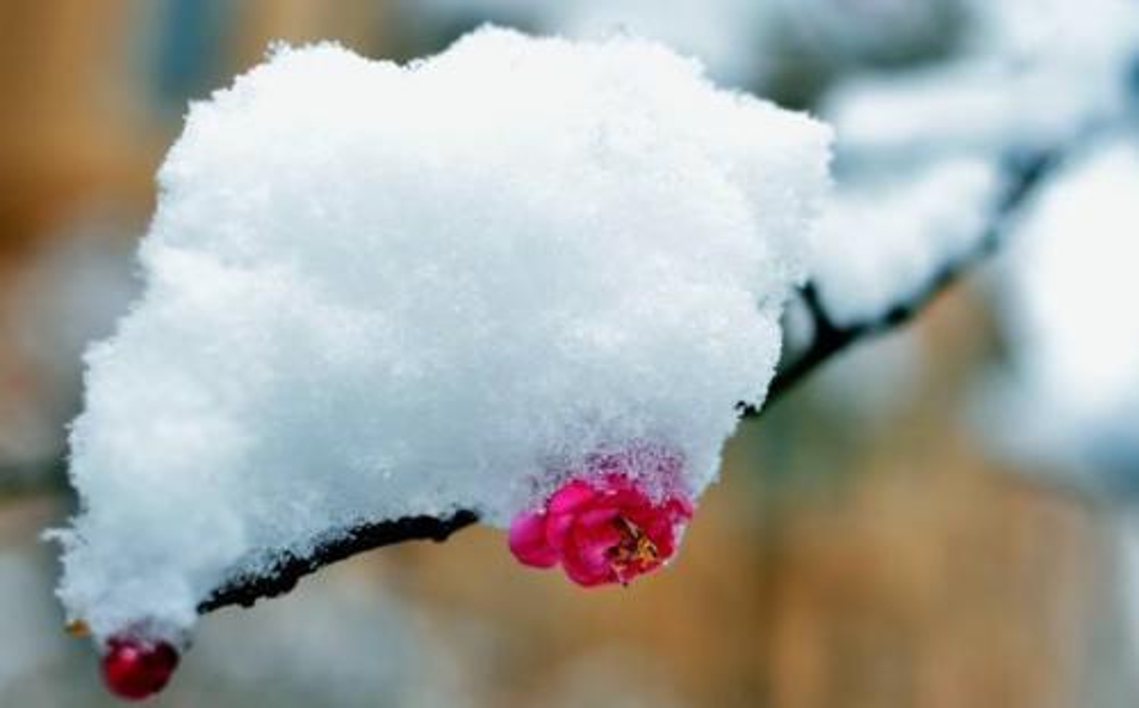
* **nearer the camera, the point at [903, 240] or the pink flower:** The pink flower
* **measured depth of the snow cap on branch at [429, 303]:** 29.8 cm
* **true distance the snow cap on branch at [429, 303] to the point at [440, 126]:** 2.3 cm
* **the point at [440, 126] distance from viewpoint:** 30.6 cm
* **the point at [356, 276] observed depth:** 29.6 cm
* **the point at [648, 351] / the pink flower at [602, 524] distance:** 2.2 cm
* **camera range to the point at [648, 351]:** 30.1 cm
